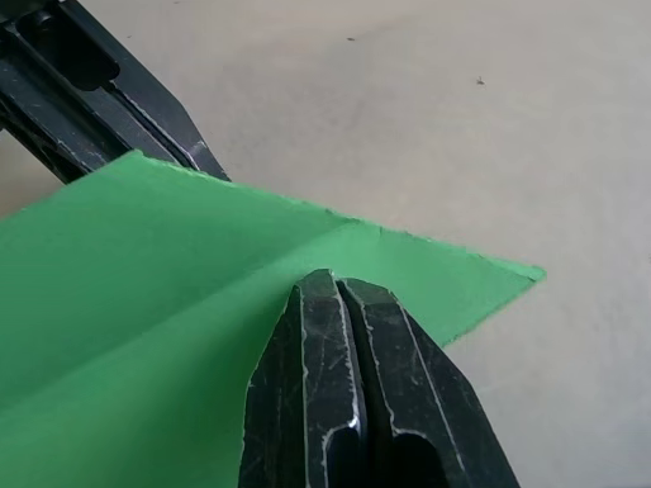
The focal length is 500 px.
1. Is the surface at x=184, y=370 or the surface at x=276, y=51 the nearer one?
surface at x=184, y=370
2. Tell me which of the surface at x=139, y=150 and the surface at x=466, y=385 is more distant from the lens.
surface at x=139, y=150
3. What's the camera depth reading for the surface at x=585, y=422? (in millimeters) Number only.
108
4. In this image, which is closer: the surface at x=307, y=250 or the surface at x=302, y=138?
surface at x=307, y=250
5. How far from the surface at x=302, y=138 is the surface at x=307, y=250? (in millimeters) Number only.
66
